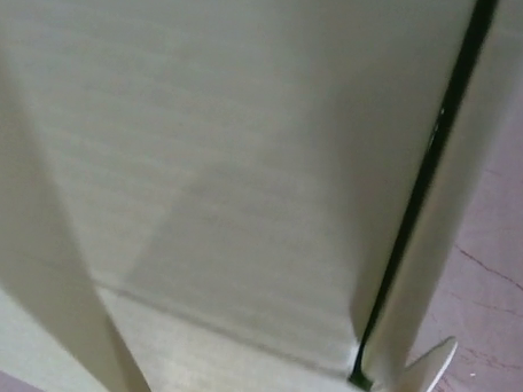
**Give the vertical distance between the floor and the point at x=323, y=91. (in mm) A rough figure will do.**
Roughly 36 mm.

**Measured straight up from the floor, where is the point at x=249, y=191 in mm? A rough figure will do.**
Roughly 36 mm.

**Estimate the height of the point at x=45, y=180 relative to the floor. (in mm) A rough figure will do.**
Roughly 37 mm.

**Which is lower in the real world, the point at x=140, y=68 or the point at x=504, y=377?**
The point at x=504, y=377.

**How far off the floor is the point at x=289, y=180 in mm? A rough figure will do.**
Roughly 36 mm.

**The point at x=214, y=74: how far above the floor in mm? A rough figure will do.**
Roughly 37 mm.

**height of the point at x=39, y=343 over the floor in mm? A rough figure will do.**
Roughly 31 mm.

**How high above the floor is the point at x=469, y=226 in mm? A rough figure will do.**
Roughly 0 mm.

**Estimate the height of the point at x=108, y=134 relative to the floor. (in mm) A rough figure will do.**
Roughly 37 mm.

